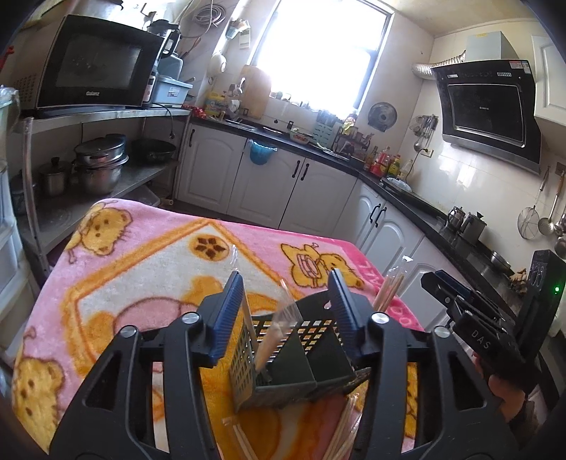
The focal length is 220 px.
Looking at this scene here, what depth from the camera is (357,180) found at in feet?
4.904

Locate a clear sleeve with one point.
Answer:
(276, 332)

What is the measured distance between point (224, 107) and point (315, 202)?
1059mm

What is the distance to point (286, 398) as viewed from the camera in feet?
0.597

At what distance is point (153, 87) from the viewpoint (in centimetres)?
69.9

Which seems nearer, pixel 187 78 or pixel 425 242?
pixel 425 242

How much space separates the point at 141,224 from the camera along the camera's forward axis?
16.96 inches

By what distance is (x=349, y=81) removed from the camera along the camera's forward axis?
5.664 feet

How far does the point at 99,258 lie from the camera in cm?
29.4

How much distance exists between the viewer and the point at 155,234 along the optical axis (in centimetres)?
42.4

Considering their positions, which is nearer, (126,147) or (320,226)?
(126,147)

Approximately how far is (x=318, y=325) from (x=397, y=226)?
0.909 metres

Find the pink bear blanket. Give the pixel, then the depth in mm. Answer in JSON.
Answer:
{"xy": [149, 254], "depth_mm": 366}

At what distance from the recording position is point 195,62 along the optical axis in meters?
1.256

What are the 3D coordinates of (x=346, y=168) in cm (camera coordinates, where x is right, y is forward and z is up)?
(45.4, 146.8, 40.3)

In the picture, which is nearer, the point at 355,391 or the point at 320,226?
the point at 355,391

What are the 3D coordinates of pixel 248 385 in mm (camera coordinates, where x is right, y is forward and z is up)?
(-30, 155, -142)

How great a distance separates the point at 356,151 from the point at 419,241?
4.227 feet

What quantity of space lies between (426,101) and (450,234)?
1.527 m

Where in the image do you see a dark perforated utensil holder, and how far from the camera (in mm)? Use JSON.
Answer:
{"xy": [293, 356], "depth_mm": 204}
